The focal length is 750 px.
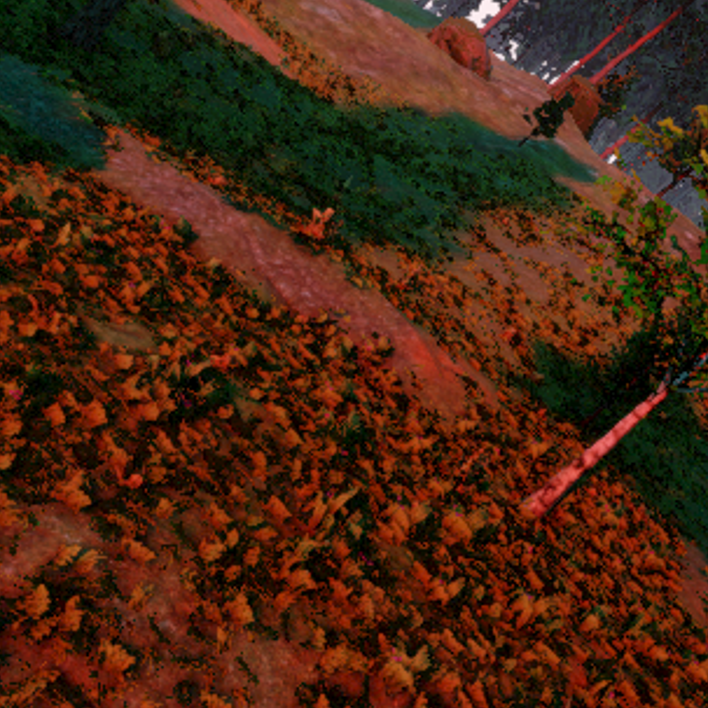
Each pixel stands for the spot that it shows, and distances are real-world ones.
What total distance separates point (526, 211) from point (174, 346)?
24.8m

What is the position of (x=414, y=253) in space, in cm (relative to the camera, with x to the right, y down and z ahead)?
(184, -281, 2119)

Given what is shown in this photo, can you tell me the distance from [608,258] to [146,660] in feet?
87.1

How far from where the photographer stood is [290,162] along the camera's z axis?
24201mm

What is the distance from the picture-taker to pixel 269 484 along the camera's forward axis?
8392 mm

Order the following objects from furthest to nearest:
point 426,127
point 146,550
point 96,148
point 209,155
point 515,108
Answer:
1. point 515,108
2. point 426,127
3. point 209,155
4. point 96,148
5. point 146,550

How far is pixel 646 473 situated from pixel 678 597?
461 cm

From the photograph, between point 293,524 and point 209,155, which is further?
point 209,155

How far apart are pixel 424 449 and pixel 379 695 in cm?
531

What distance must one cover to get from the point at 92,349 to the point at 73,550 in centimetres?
314

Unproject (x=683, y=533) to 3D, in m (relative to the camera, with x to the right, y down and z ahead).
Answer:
(7.53, 4.11, 15.92)

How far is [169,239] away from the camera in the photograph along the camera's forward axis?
1412 cm

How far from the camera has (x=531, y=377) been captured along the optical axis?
57.7ft

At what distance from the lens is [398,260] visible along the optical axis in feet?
63.0

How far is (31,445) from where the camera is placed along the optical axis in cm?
743

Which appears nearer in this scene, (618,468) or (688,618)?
(688,618)

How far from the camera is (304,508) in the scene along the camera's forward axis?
807cm

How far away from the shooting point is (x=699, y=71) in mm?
73042

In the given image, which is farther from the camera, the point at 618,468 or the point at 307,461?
the point at 618,468

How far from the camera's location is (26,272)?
10069mm

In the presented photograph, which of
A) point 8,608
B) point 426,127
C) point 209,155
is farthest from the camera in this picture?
point 426,127

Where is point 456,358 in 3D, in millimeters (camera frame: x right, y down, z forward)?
(2252, 112, 15654)

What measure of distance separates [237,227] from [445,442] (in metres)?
5.96
